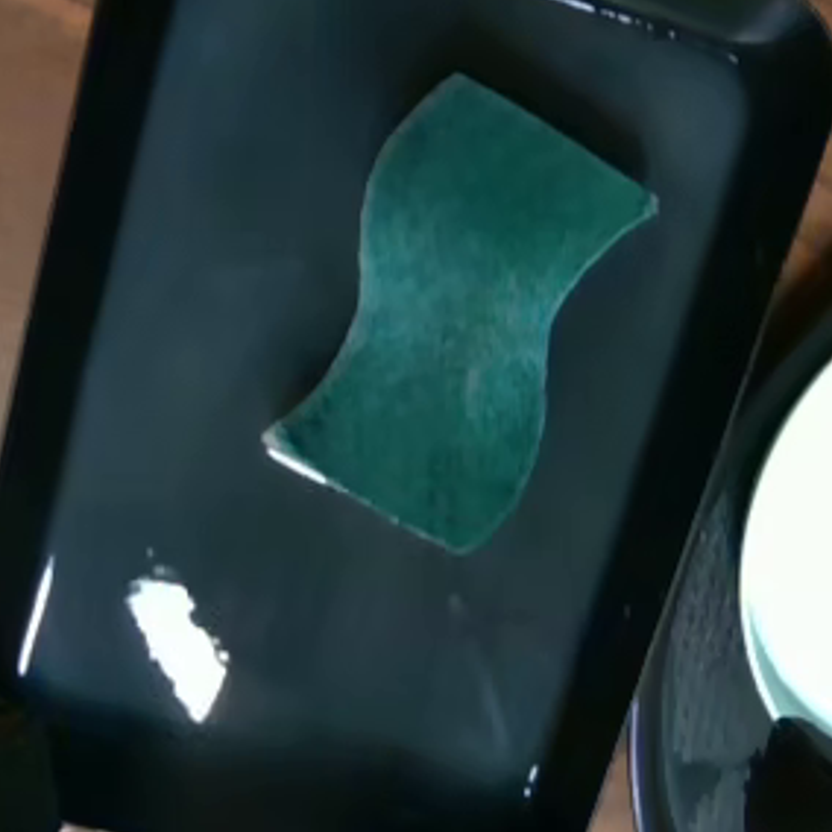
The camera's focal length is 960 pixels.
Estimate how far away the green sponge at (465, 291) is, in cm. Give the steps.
Physical size: about 11.4 cm
Endpoints: (365, 503), (545, 124)
Size in the image = sqrt((545 - 365)^2 + (503 - 124)^2) = 420 px
Distance from the camera = focal length * physical size / size in the image = 960 * 11.4 / 420 = 26.1 cm
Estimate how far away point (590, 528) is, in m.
0.299
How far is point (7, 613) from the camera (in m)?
0.289
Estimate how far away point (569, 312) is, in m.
0.287
